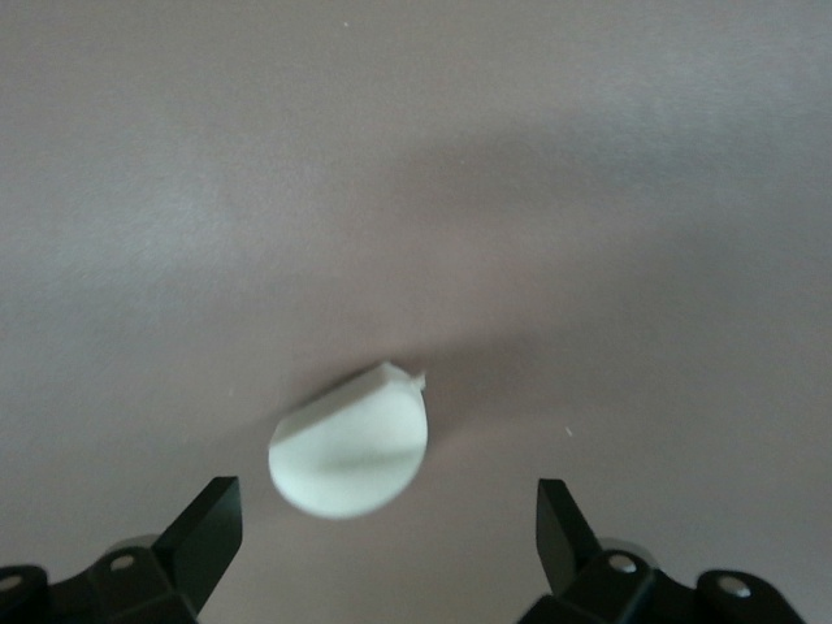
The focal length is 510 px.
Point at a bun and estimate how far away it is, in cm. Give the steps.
Pixel: (350, 447)
Edges: (279, 491), (426, 408)
Apparent size = √((426 − 279)² + (491 − 408)²) = 169 px
Actual size ≈ 6.6 cm
Distance from the camera = focal length × actual size / apparent size = 510 × 6.6 / 169 = 19.9 cm
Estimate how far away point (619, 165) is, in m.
0.201
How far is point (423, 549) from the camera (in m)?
0.237
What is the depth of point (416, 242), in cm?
20.5
